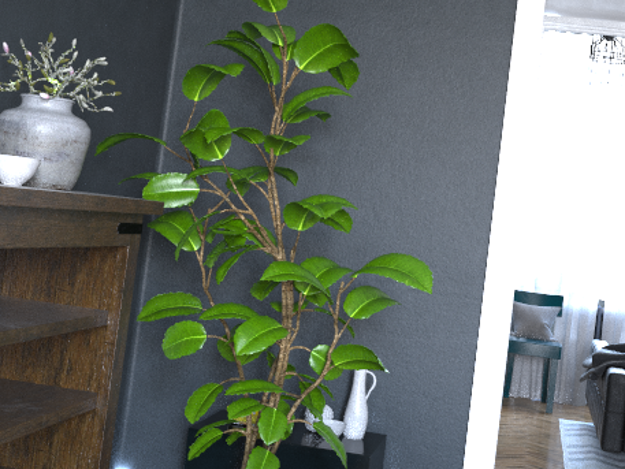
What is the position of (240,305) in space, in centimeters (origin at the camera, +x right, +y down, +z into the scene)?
(-22, 22, 380)

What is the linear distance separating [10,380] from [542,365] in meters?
6.20

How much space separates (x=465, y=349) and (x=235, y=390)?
1439 millimetres

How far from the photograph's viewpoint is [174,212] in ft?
13.5

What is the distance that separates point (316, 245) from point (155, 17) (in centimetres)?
109

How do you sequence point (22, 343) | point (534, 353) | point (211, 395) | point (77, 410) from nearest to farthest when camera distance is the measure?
point (77, 410)
point (22, 343)
point (211, 395)
point (534, 353)

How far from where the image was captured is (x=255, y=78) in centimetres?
485

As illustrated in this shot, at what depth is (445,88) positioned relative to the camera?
15.4 ft

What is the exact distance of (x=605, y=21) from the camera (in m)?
5.48

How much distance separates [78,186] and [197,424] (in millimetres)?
967

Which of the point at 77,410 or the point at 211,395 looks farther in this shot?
the point at 211,395

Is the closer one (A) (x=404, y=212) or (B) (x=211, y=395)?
(B) (x=211, y=395)

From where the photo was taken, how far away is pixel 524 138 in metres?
4.63

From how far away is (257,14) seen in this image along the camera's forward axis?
15.9 ft

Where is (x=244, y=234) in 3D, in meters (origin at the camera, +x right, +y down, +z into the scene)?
(-0.21, 0.00, 3.77)

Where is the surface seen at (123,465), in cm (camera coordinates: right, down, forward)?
(-75, 91, 494)

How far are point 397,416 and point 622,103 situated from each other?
5408mm

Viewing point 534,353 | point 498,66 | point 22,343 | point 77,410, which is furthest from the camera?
point 534,353

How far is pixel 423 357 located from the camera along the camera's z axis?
186 inches

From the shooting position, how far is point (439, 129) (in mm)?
4710

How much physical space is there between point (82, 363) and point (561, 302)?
6013 mm

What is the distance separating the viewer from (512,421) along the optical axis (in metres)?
7.92
